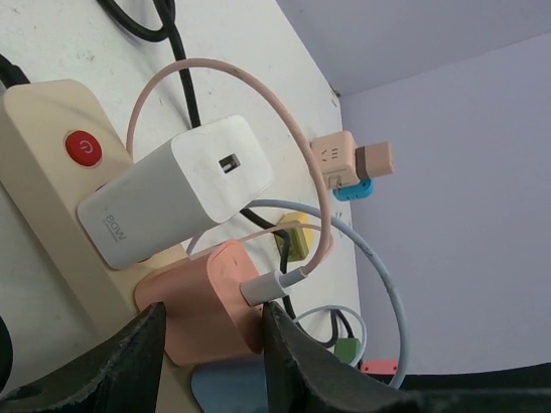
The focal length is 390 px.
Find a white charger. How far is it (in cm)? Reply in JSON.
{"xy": [212, 170], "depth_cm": 12.6}
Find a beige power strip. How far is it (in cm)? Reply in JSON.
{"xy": [21, 136], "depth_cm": 14.3}
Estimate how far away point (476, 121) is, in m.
0.69
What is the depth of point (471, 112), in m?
0.69
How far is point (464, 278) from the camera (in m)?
0.66
